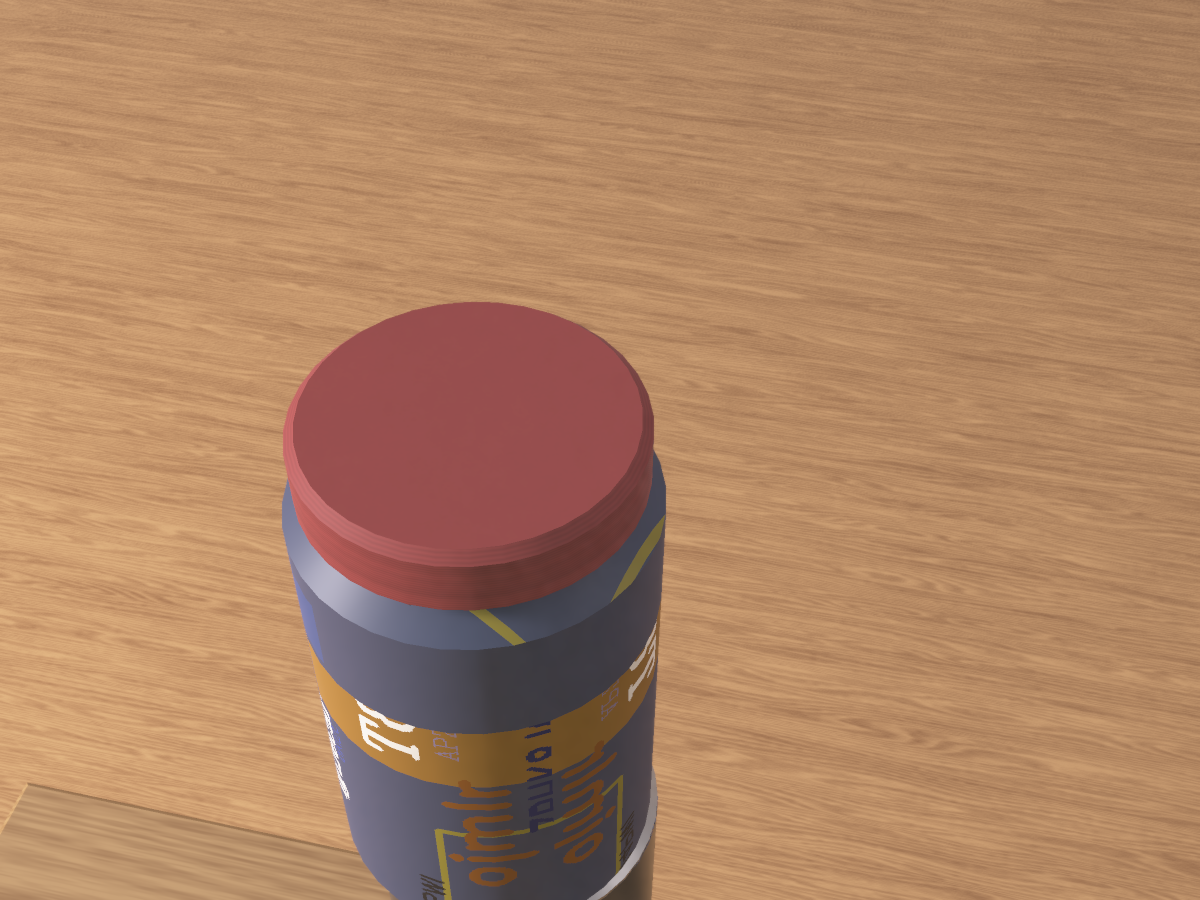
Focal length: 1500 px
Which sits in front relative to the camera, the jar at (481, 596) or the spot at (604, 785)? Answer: the jar at (481, 596)
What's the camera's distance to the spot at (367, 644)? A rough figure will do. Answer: approx. 25 cm
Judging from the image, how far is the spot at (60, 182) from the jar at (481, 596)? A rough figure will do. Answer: approx. 186 cm
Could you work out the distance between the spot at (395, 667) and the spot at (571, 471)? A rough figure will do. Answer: approx. 5 cm
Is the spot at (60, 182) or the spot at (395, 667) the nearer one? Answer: the spot at (395, 667)
